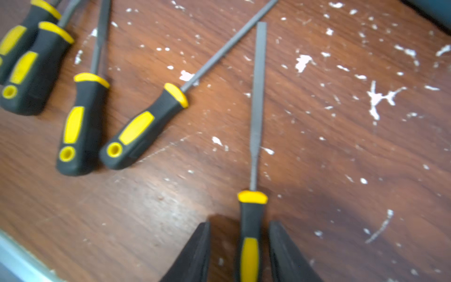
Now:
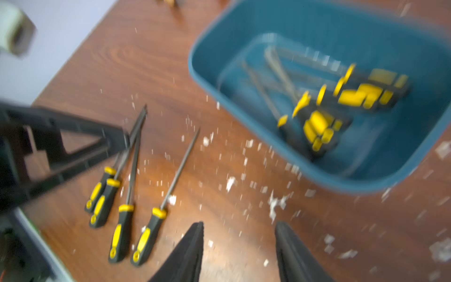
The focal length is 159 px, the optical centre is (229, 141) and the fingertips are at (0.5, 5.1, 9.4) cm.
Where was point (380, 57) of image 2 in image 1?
out of view
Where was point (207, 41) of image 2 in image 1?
out of view
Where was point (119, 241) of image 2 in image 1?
[80, 134]
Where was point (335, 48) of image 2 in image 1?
out of view
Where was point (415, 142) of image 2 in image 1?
out of view
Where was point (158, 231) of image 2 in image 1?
[166, 126]
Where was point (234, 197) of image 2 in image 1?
[310, 81]
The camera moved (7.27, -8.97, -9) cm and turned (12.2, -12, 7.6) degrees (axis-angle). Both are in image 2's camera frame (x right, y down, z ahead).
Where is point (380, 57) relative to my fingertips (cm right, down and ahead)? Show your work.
Same point in image 1: out of view, so can't triangulate
Depth ~ 18.4 cm
Right of the camera ~ 17.5 cm
Down from the camera ~ -9.1 cm
Offset = (right, down, depth) - fingertips = (17.5, -9.1, 18.4) - (0.5, 5.1, 9.4) = (17.0, -14.2, 9.0) cm
Between the fingers? no
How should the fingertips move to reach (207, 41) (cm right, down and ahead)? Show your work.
Same point in image 1: out of view, so can't triangulate
Depth ~ 22.6 cm
Right of the camera ~ -3.2 cm
Down from the camera ~ -13.2 cm
Offset = (right, down, depth) - fingertips = (-3.2, -13.2, 22.6) - (0.5, 5.1, 9.4) = (-3.7, -18.3, 13.2) cm
Between the fingers? no
